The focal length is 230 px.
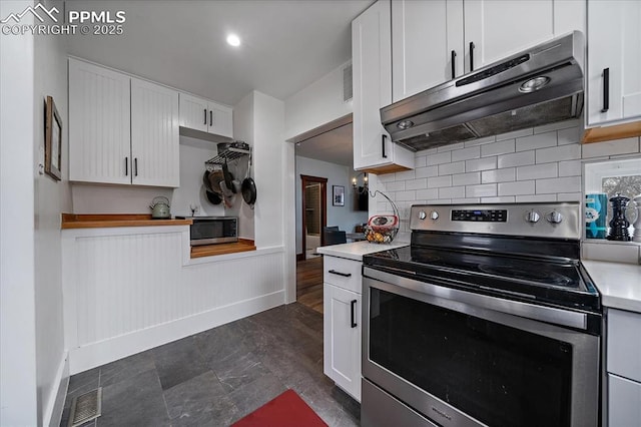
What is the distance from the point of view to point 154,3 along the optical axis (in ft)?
5.07

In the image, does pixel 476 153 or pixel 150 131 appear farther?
pixel 150 131

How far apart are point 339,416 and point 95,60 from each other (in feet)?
11.3

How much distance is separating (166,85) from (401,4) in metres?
2.45

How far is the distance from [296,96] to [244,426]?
9.58 ft

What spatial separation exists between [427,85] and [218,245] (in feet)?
8.37

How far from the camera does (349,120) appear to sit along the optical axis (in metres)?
2.32

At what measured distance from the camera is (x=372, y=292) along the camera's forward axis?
3.89 ft

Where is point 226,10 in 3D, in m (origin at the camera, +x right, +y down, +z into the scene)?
(-0.65, -1.42, 1.62)

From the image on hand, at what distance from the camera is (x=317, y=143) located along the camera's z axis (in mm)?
4641

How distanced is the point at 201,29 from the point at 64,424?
8.82 feet

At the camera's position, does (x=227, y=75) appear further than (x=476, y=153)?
Yes

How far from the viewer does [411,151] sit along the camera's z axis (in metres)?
1.63

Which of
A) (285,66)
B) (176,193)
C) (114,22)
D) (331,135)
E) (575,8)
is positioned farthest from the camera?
(331,135)

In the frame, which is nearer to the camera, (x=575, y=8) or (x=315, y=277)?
(x=575, y=8)

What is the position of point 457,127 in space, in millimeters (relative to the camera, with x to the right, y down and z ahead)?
(748, -469, 1267)

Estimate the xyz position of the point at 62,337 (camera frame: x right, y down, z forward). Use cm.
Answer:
(-184, 88, 165)

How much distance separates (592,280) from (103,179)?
3.36m

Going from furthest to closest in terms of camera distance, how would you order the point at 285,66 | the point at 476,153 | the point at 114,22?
the point at 285,66, the point at 114,22, the point at 476,153

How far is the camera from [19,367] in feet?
3.18

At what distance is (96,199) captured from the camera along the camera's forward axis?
2445 mm

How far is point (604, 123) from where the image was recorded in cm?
86

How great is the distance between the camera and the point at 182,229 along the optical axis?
2238 millimetres
